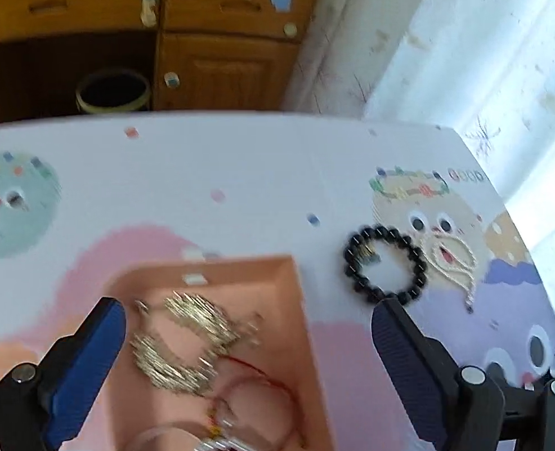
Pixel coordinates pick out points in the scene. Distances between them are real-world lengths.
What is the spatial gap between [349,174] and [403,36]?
0.951ft

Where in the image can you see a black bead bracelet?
(384,264)

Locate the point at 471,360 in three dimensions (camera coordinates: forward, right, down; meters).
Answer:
(0.290, 0.197, 0.136)

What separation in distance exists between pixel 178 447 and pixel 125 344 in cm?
8.1

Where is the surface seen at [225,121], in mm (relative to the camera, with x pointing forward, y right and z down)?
(366, -56, -114)

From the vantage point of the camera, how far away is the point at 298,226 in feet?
1.043

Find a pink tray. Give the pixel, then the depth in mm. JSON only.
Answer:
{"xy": [311, 396], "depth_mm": 208}

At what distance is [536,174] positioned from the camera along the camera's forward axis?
0.388 meters

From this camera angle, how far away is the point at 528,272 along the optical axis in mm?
388

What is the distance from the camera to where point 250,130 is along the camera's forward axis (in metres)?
0.368

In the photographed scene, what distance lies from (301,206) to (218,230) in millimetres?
87

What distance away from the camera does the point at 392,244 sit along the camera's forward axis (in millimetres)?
339

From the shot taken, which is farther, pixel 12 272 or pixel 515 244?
pixel 515 244

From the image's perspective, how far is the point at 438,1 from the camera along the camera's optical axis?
1.293ft

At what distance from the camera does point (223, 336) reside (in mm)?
240

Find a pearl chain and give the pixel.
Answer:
[455,264]

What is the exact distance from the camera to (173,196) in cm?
29.6

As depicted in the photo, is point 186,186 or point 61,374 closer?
point 61,374

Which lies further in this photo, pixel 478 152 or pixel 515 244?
pixel 478 152

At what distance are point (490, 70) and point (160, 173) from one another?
49.9 cm

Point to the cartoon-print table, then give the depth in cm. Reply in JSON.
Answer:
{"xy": [191, 177], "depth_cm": 31.3}

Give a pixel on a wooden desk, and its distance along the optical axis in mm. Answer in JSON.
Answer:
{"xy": [133, 3], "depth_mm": 556}

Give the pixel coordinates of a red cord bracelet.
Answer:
[263,396]
